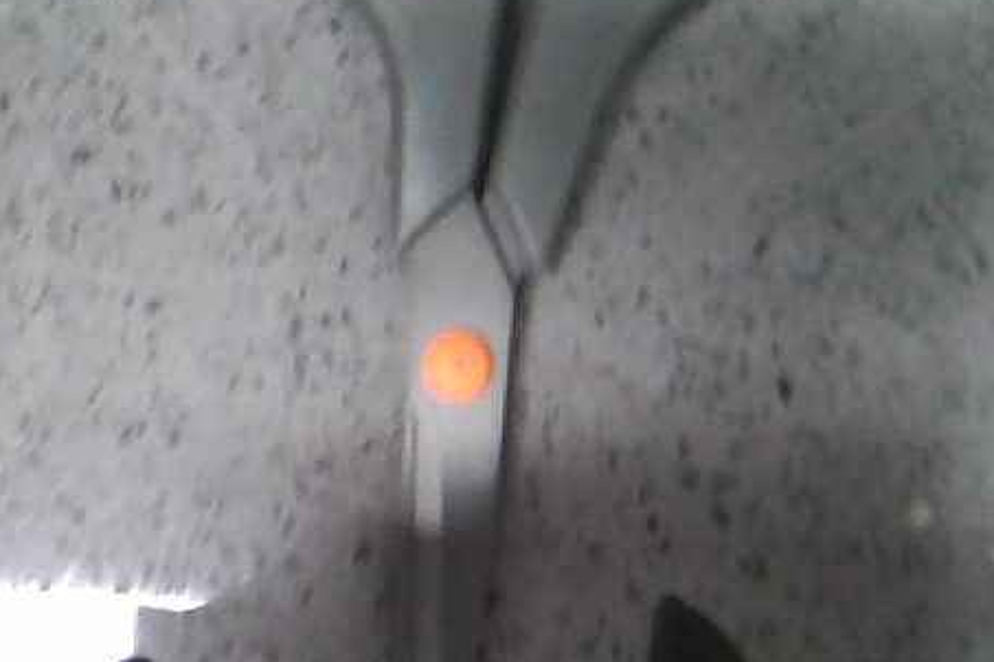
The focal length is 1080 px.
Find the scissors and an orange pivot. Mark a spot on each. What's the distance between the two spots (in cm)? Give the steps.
Scissors: pixel (512, 33), depth ≈ 15.8 cm
Orange pivot: pixel (457, 362), depth ≈ 15.6 cm
Gap across the image ≈ 4.9 cm
Depth gap = 15.8 - 15.6 = 0.2 cm
Total distance = sqrt(gap across the image^2 + depth gap^2) = sqrt(4.9^2 + 0.2^2) = 4.9 cm
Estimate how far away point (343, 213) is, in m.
0.164
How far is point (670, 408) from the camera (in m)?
0.163
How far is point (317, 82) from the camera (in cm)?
16.4
